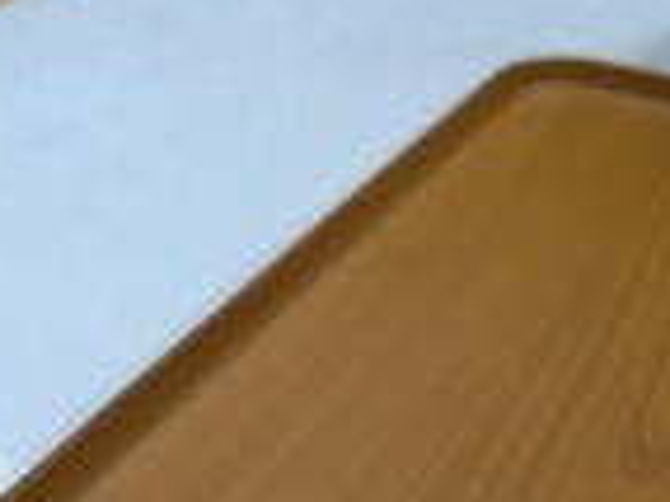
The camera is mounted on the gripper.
Input: Quick one: pixel <344, 490> or pixel <438, 161>, which is farther out from the camera?
Output: pixel <438, 161>
Input: Which one is closer to the lens, pixel <147, 307> or pixel <335, 415>, in this image?
Output: pixel <335, 415>
Input: Quick one: depth of pixel <21, 7> (m)?
Output: about 0.550 m
Input: In this image, is pixel <2, 175> over 0.71 m away from the camera? Return a boolean.
Output: false
Input: Estimate the real-world distance between pixel <438, 161> and pixel <335, 415>. (Unit: m)
Output: about 0.143 m
Input: Is pixel <53, 340> less than 0.24 m from the camera? Return a boolean.
Output: false
